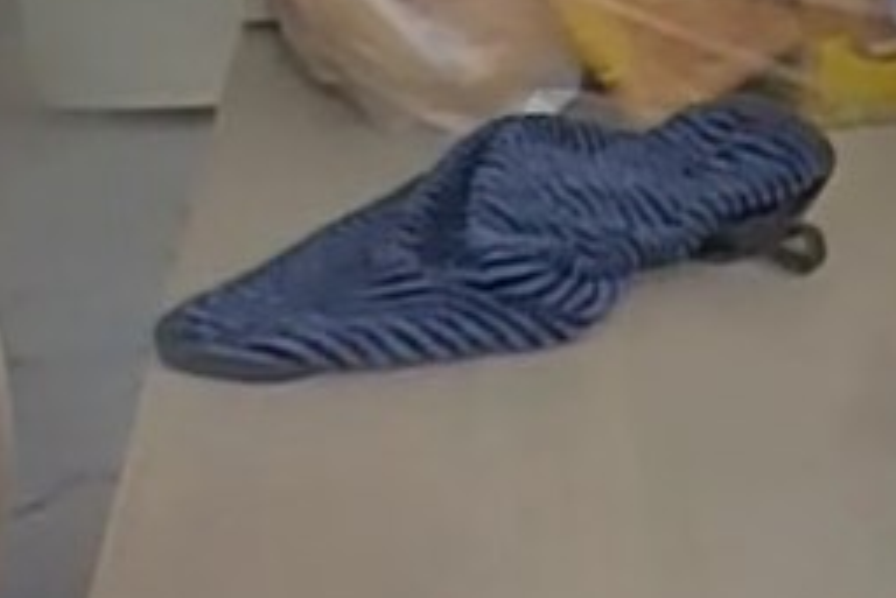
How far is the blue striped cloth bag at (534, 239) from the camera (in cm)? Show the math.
Endpoints: (154, 350), (833, 145)
Actual span ≈ 26.7 cm
Span in pixels = sqrt((833 - 154)^2 + (350 - 145)^2) = 709 px
Focal length ≈ 2170 px
Distance from the camera = focal length * actual span / span in pixels = 2170 * 26.7 / 709 = 81.7 cm
